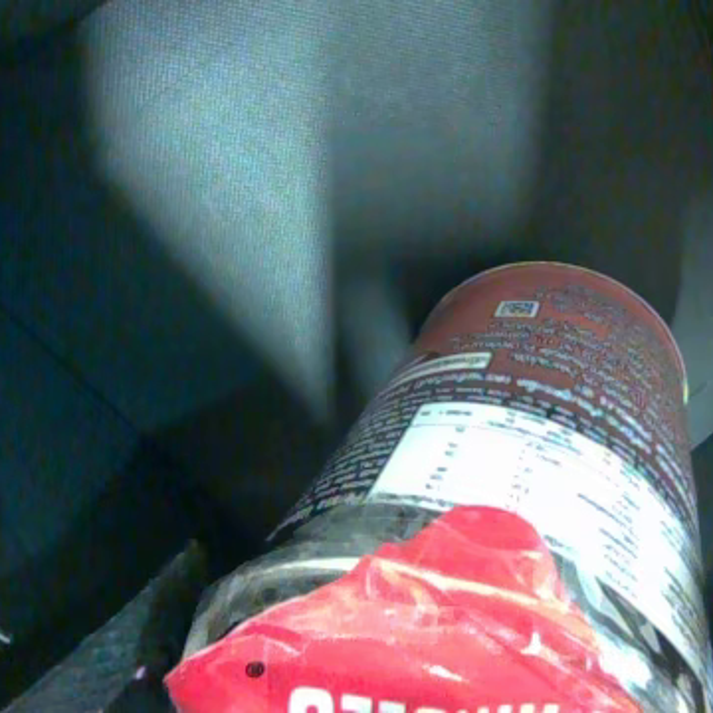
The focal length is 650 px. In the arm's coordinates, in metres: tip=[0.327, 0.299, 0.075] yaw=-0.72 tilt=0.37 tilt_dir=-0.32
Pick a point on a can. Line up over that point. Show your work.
Can: pixel (517, 438)
Spot straight below the gripper: (342, 399)
Error right in the image: about 0.009 m
Error up in the image: about 0.024 m (as if seen from straight overhead; perspective puts the point's pixel below the landing spot)
Image right, in the arm's axes = (cos(yaw), sin(yaw)) = (cos(-0.72), sin(-0.72)) = (0.752, -0.659)
Image up, in the arm's axes = (-sin(yaw), cos(yaw)) = (0.659, 0.752)
Move = error right * image right + error up * image up = 0.009 * (0.752, -0.659) + 0.024 * (0.659, 0.752) = (0.023, 0.012) m
New position = tip + move = (0.327, 0.299) + (0.023, 0.012) = (0.350, 0.311) m
Length of the move = sqrt(0.023^2 + 0.012^2) = 0.026 m
Lined up before moving (within 0.02 m)? 0.026 >= 0.02, so no
